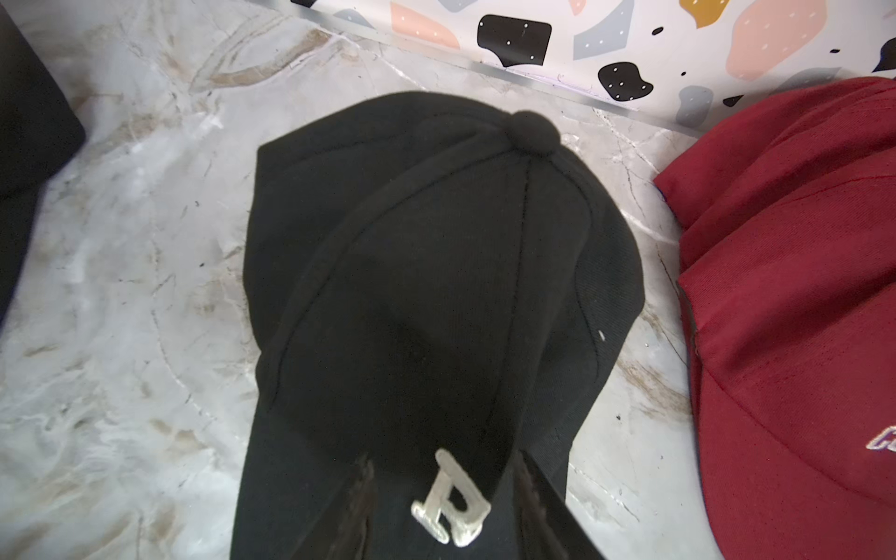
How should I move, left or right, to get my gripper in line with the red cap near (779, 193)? right
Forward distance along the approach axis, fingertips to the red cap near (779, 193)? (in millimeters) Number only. 112
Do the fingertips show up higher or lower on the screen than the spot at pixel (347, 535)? higher
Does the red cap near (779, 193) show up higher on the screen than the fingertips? yes
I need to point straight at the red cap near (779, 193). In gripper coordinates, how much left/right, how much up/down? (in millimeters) right: 184, then up: 56
